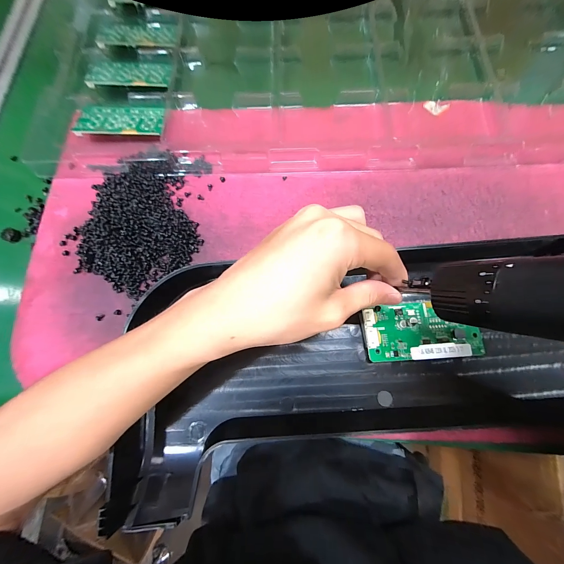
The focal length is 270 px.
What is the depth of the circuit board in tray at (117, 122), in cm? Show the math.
Endpoints: (76, 120), (163, 121)
True size ≈ 9.6 cm
Size in the image = √((163 − 76)² + (121 − 120)²) = 87 px
Depth = focal length × true size ÷ size in the image = 270 × 9.6 ÷ 87 = 29.8 cm
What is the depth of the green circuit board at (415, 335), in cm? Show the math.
Endpoints: (363, 336), (479, 329)
True size ≈ 10.0 cm
Size in the image = √((479 − 363)² + (336 − 329)²) = 116 px
Depth = focal length × true size ÷ size in the image = 270 × 10.0 ÷ 116 = 23.3 cm
